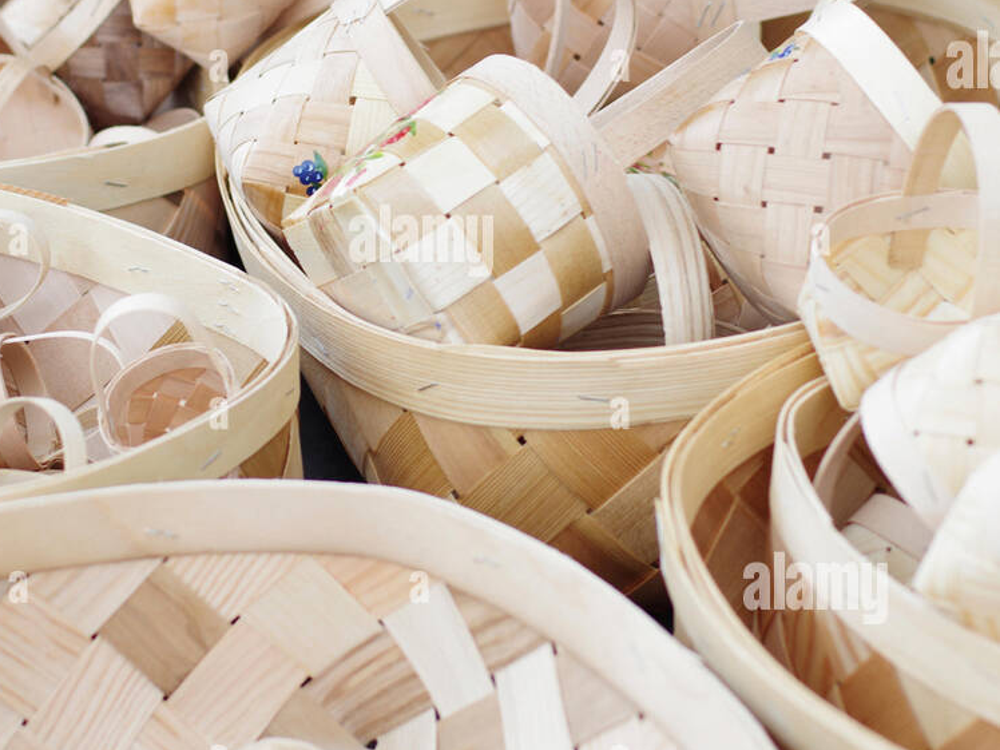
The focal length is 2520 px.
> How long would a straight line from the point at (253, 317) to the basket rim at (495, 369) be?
12.1 centimetres.
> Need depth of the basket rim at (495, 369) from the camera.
100.2 centimetres.
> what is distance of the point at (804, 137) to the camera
102.6 centimetres.
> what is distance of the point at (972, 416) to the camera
88.2 centimetres.
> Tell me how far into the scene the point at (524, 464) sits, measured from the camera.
101.5 centimetres.
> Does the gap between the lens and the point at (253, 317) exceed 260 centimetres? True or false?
False.
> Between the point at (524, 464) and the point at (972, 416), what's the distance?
20.3 centimetres.
